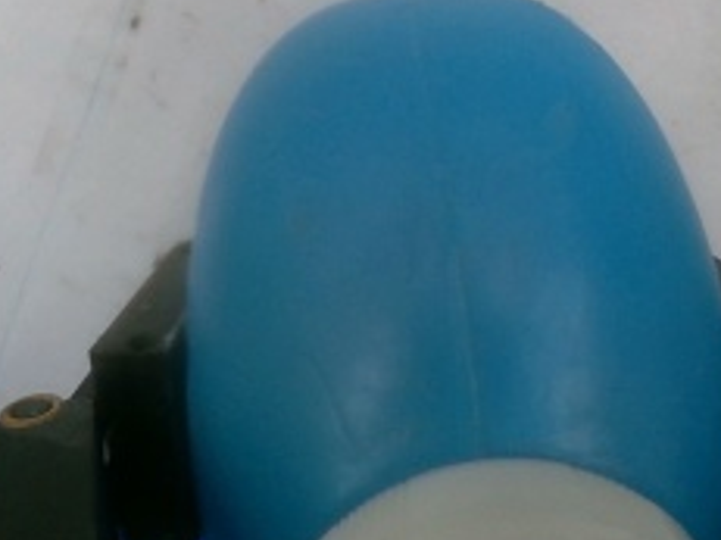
farther of the surface at column 166, row 419 and the surface at column 666, row 17 ... The surface at column 666, row 17
farther of the surface at column 57, row 198 and the surface at column 401, row 438 ... The surface at column 57, row 198
the surface at column 39, row 20 observed depth ... 20.3 cm
the surface at column 26, row 101 camera depth ... 21.0 cm
distance from camera to the surface at column 195, row 120 ... 21.0 cm
direct distance the surface at column 39, row 20–the surface at column 401, row 438 ... 19.5 cm
